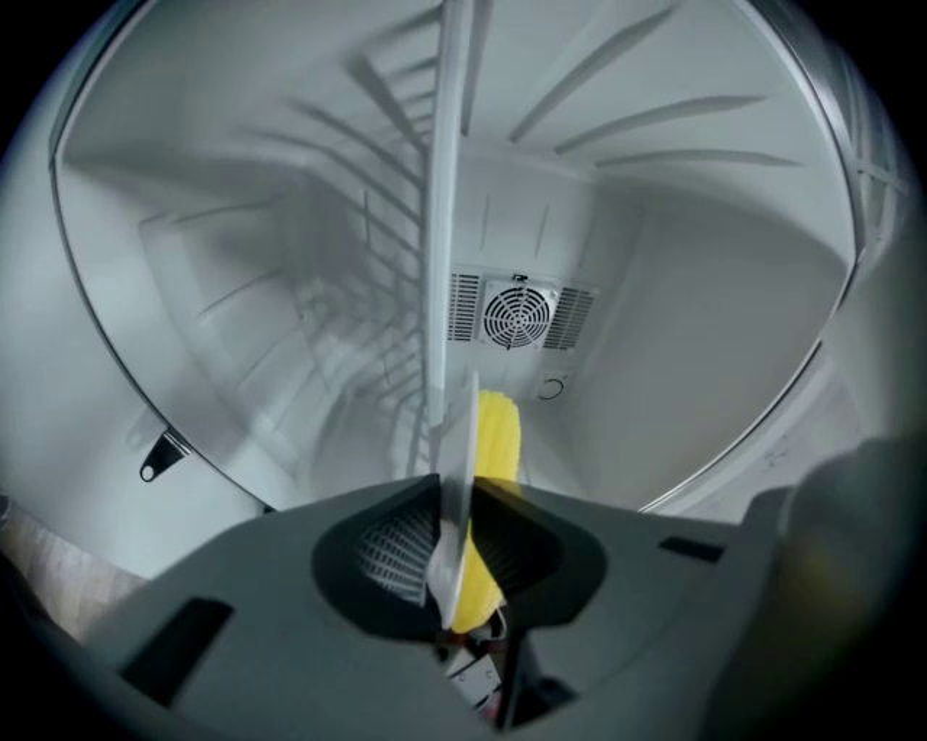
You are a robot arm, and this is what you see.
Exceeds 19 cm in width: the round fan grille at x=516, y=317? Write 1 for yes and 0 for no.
0
